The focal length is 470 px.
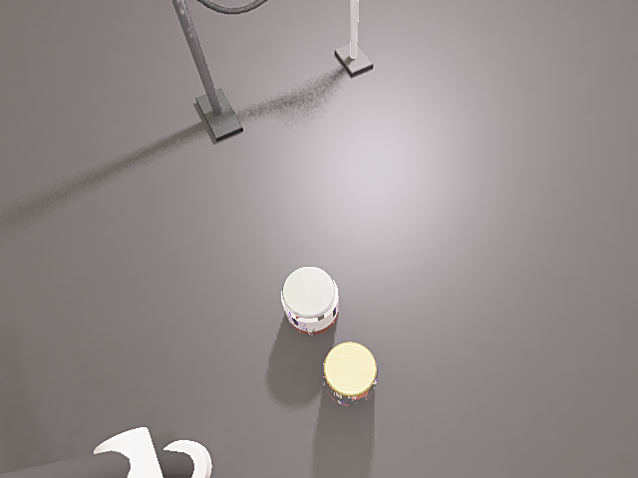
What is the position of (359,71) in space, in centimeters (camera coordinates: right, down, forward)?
(8.5, -35.2, 98.5)

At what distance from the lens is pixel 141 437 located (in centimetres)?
49.5

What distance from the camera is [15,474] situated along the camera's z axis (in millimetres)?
385

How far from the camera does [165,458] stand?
1.793 feet

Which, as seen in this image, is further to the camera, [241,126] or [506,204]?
[241,126]

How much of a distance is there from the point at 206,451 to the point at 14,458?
288 mm

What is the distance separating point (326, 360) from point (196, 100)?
0.617m

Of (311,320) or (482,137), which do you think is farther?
(482,137)

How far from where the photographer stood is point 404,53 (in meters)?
1.014

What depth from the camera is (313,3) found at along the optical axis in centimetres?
110.1

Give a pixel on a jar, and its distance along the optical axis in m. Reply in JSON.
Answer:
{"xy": [310, 300], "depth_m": 0.676}

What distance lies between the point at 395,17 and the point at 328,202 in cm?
50.8

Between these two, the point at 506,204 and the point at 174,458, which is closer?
the point at 174,458

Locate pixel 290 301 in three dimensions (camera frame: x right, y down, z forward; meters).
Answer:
(-0.041, 0.090, 0.676)

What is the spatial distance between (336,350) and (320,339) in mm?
106

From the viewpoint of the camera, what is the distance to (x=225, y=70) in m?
1.020

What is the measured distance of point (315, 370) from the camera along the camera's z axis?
2.379ft

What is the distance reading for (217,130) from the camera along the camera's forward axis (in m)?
0.927
